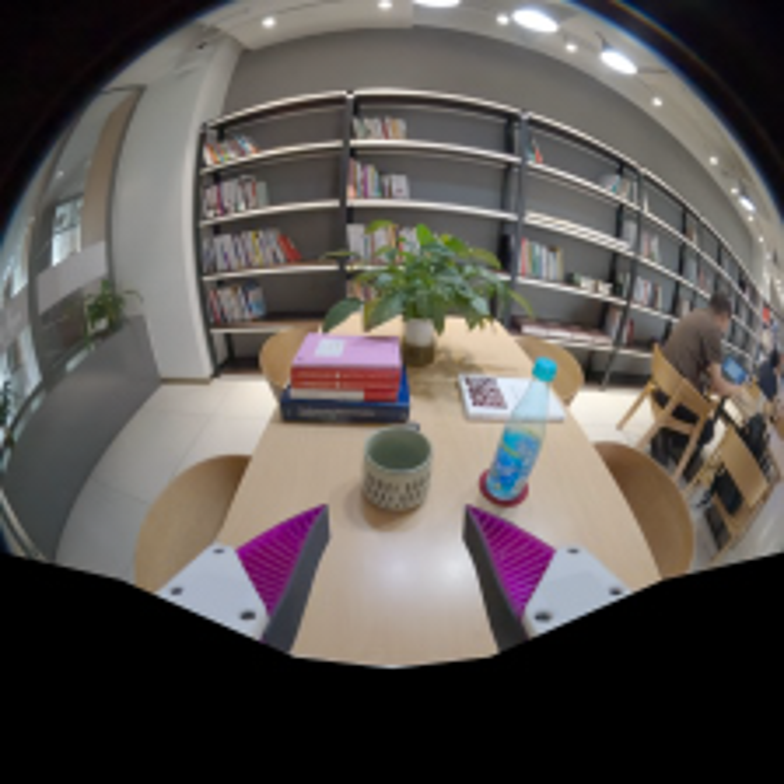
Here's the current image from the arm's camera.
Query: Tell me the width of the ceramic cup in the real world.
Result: roughly 8.2 cm
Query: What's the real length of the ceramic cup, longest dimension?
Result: It's about 12.0 cm long.
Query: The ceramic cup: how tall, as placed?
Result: Its top is 9.1 cm up.
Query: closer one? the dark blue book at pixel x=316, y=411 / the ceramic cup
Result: The ceramic cup is closer to the camera.
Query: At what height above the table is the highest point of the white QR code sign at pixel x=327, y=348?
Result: It reaches 12.1 cm.
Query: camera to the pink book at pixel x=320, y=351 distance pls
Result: Approximately 59.7 cm.
